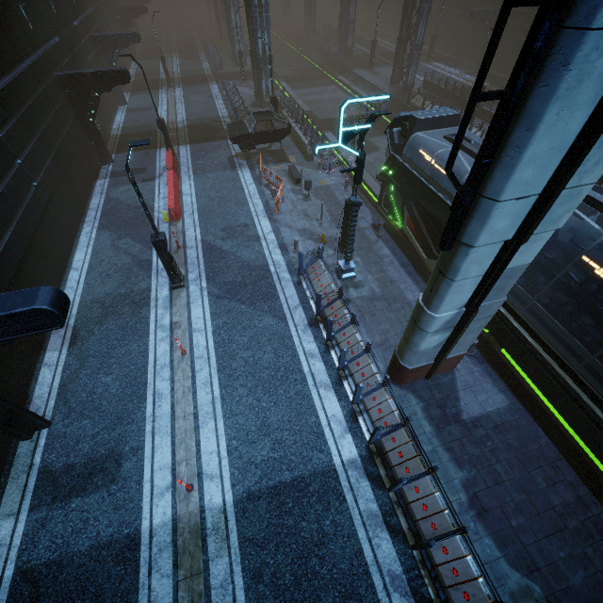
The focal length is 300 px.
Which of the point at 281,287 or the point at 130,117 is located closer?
the point at 281,287

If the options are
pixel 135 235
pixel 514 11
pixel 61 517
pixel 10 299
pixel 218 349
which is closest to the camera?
pixel 10 299

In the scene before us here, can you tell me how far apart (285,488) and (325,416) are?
7.17 feet

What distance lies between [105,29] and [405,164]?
34.8 metres

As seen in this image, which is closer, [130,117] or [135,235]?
[135,235]

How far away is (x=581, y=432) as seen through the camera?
25.9 ft

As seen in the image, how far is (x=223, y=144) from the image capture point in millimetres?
21859

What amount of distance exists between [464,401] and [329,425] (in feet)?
14.0

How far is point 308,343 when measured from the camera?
35.4ft

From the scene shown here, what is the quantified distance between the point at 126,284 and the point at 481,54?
43.7 metres

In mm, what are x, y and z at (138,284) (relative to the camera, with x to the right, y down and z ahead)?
(-6919, -742, 12836)

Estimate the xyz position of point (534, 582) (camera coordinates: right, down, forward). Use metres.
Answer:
(5.17, 6.24, 6.69)

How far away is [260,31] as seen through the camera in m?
24.7

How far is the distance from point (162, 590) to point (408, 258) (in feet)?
47.5

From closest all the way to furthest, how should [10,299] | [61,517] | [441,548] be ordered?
[10,299], [441,548], [61,517]

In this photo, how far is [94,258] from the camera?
45.7 feet

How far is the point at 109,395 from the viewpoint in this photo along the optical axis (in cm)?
964

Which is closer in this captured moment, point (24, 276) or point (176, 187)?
point (24, 276)

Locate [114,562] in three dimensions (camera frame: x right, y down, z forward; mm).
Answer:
(-4340, 6067, 6996)

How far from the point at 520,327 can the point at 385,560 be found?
710 centimetres

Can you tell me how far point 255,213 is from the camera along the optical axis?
53.0ft

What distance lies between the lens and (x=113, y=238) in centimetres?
1488

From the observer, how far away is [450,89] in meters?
29.5
